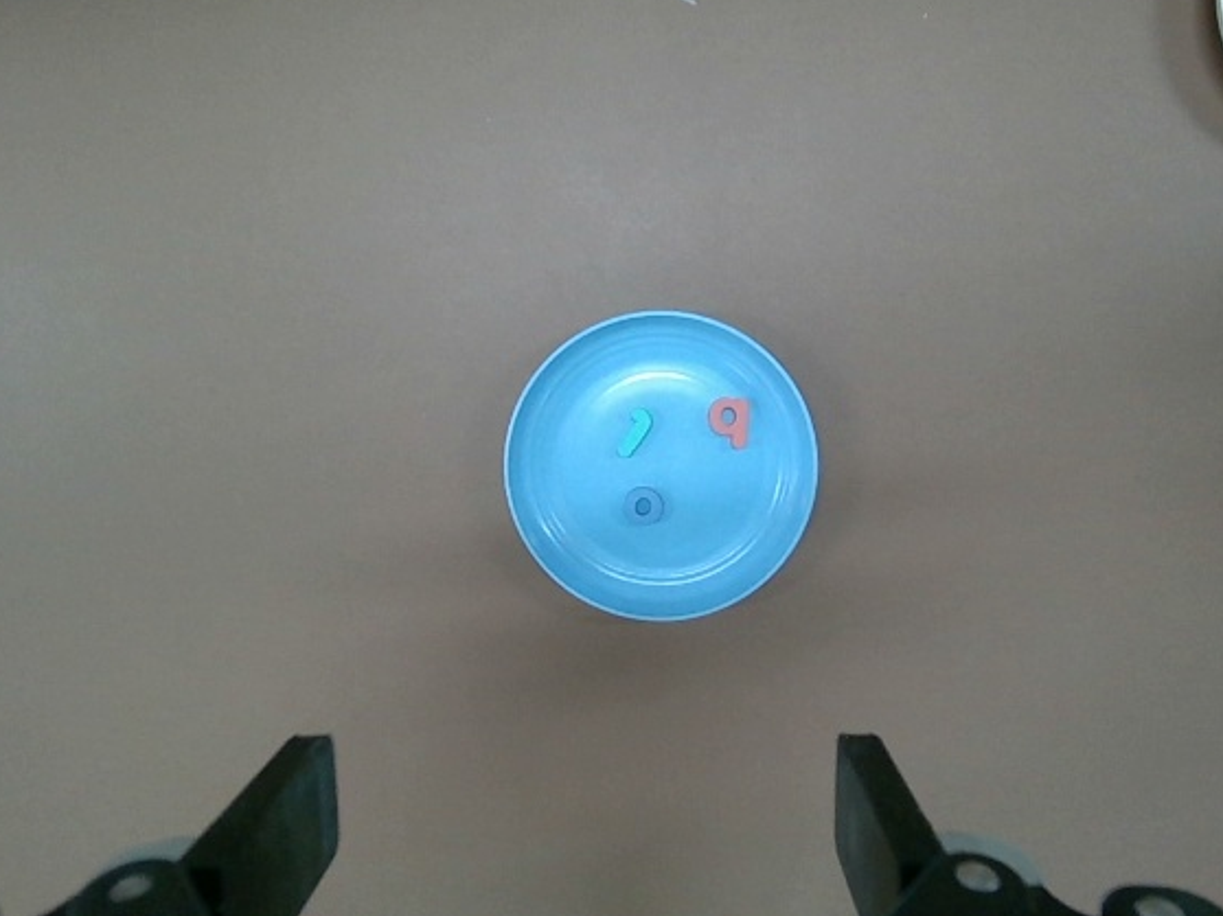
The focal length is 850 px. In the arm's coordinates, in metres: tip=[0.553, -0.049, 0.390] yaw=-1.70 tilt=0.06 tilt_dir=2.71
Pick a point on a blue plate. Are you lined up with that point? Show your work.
Blue plate: pixel (663, 434)
Spot straight below the gripper: (637, 444)
Gap right in the picture ≈ 0.016 m
Gap up in the picture ≈ 0.005 m
Picture right, in the arm's axes = (cos(yaw), sin(yaw)) = (cos(-1.70), sin(-1.70)) = (-0.129, -0.992)
Picture up, in the arm's axes = (-sin(yaw), cos(yaw)) = (0.992, -0.129)
Move = gap right × picture right + gap up × picture up = 0.016 × (-0.129, -0.992) + 0.005 × (0.992, -0.129) = (0.003, -0.017) m
Goal = tip + move = (0.553, -0.049) + (0.003, -0.017) = (0.556, -0.066) m
Distance to move = √(0.003² + (-0.017)²) = 0.017 m
Lined up (within 0.02 m)? 0.017 < 0.02, so yes
